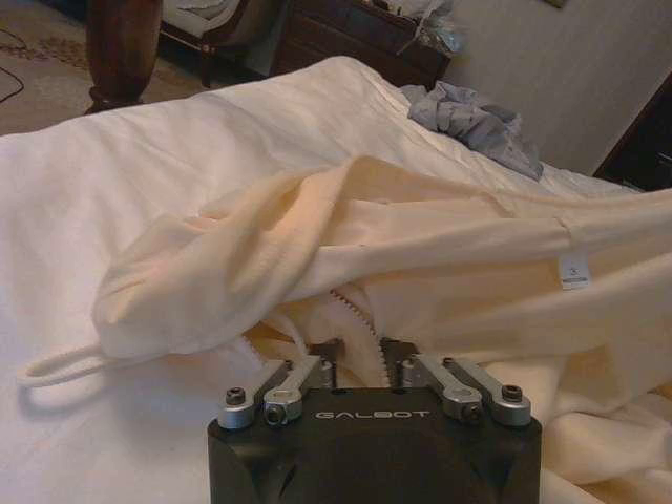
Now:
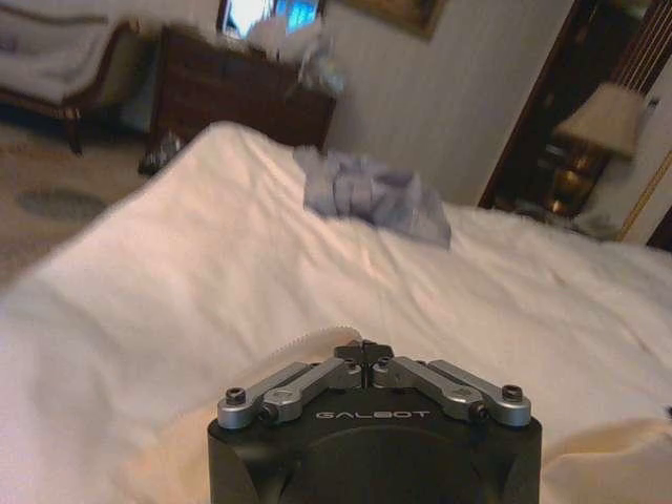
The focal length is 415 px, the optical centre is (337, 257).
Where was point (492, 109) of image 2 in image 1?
[619, 89]
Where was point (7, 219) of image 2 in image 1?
hidden
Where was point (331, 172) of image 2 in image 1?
[436, 97]
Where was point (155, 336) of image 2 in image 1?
[292, 137]
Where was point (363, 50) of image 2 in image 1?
[487, 13]
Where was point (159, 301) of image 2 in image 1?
[294, 123]
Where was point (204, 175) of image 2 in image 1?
[325, 80]
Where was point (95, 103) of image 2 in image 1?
[228, 40]
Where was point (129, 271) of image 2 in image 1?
[273, 105]
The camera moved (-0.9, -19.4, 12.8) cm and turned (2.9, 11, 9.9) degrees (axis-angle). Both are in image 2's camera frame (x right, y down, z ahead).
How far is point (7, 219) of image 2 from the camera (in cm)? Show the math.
In image 1: hidden, so can't triangulate
Estimated depth: about 169.1 cm
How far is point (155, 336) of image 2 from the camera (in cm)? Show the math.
In image 1: (292, 137)
Lens distortion: small
With the camera's turn undone = (292, 137) rotated by (-2.9, -11, -9.9) degrees = (191, 171)
Parallax in y = 171 - 336 = -165 px
Pixels from centre = 171 - 257 = -86 px
Depth = (focal length * move down - pixels from centre * move ahead) / parallax = (415 * (-19.4) - (-86) * 12.8) / (-165) = (-8051 - (-1100.8)) / (-165) = -6950.2 / (-165) = 42.1 cm
